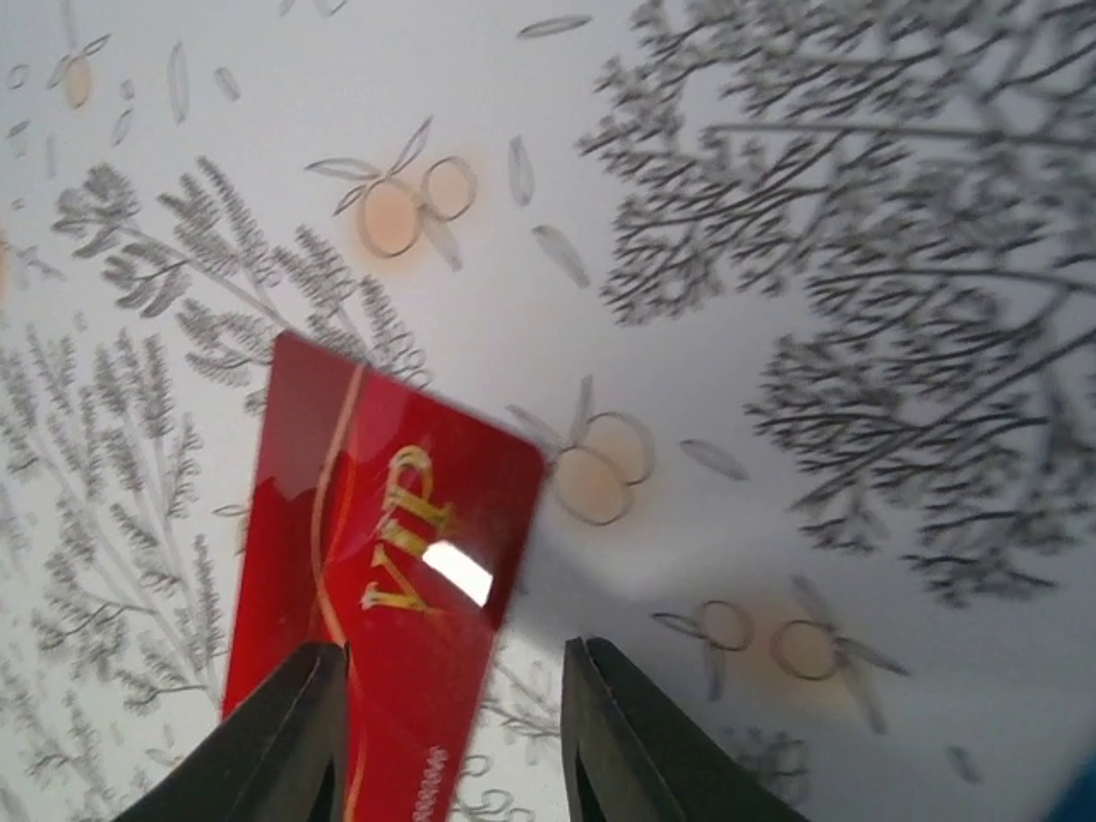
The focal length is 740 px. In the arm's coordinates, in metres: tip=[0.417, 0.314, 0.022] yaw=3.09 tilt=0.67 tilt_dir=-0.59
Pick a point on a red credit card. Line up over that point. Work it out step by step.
Red credit card: pixel (399, 487)
Spot straight below the gripper: (509, 649)
Offset right in the image ~ -0.019 m
Offset up in the image ~ 0.021 m
Image right, in the arm's axes = (cos(yaw), sin(yaw)) = (cos(3.09), sin(3.09)) = (-0.999, 0.052)
Image up, in the arm's axes = (-sin(yaw), cos(yaw)) = (-0.052, -0.999)
Move = offset right * image right + offset up * image up = -0.019 * (-0.999, 0.052) + 0.021 * (-0.052, -0.999) = (0.018, -0.022) m
Goal = tip + move = (0.417, 0.314) + (0.018, -0.022) = (0.435, 0.292) m
Distance to move = sqrt(0.018**2 + (-0.022)**2) = 0.028 m
Already lined up (within 0.02 m)? 0.028 >= 0.02, so no
